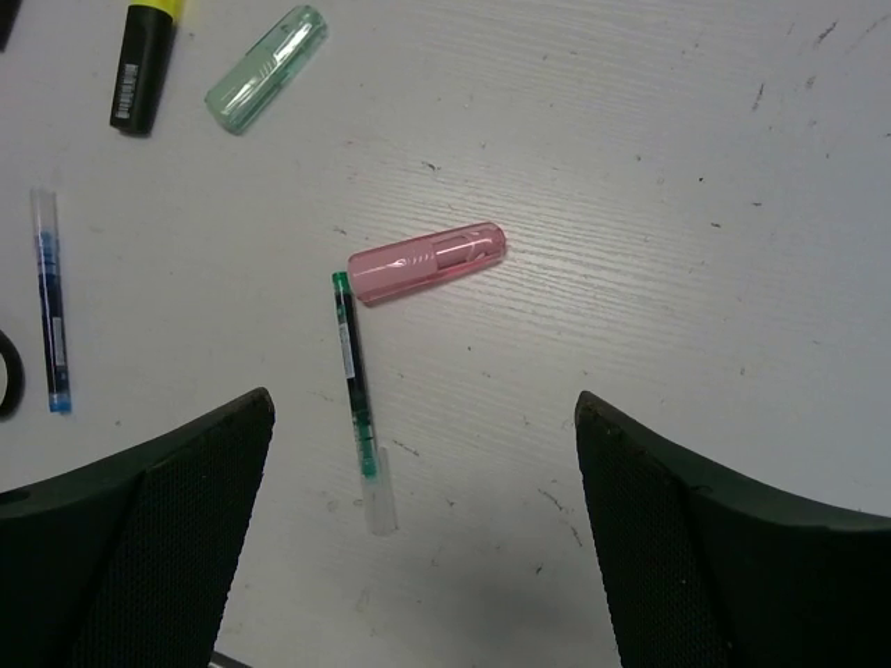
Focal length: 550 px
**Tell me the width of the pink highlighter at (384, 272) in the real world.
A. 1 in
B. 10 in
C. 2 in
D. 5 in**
A

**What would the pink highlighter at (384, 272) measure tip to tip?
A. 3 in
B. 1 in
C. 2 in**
A

